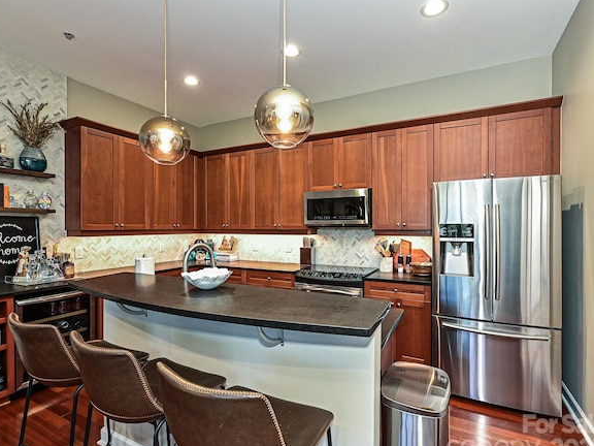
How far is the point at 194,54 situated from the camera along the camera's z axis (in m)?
3.18

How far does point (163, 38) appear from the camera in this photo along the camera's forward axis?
9.63 feet

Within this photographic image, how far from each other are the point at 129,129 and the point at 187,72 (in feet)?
4.45

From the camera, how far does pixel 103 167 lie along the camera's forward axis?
12.3 ft

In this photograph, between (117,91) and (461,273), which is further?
(117,91)

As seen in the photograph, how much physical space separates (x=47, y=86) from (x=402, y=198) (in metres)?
3.95

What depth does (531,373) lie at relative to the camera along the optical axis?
2552 millimetres

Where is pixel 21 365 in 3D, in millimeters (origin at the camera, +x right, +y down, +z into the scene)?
(-2320, 1202, 2799)

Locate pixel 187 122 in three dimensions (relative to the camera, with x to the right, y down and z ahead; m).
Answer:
(-1.72, -1.57, 5.25)

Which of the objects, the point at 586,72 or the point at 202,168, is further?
the point at 202,168

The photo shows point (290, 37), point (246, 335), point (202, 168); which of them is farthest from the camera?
point (202, 168)

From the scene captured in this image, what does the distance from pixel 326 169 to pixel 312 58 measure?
125cm

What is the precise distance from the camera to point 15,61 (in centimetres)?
331

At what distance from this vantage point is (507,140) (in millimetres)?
3085

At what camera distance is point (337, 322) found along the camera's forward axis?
4.34 ft

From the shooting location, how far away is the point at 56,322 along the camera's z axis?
3087 millimetres

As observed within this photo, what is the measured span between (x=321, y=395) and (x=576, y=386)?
7.49ft

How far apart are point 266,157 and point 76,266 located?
260 centimetres

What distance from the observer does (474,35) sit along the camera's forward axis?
288 centimetres

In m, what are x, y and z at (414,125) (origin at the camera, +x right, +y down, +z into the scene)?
(1.24, -1.03, 3.52)

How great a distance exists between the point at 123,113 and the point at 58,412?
3368 millimetres

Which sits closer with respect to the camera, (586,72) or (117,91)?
(586,72)

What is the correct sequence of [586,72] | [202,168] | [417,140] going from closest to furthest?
[586,72]
[417,140]
[202,168]
